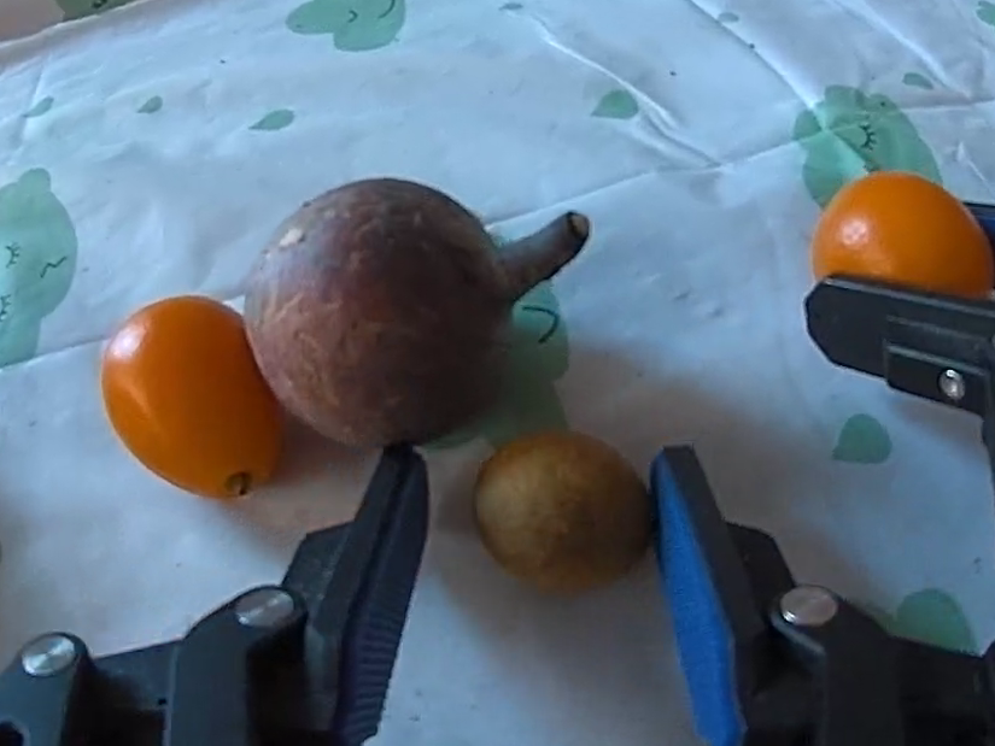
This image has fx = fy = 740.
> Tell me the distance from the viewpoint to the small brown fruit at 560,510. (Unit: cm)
I'd estimate 11cm.
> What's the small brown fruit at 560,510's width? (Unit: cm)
Around 3cm, I'd say.
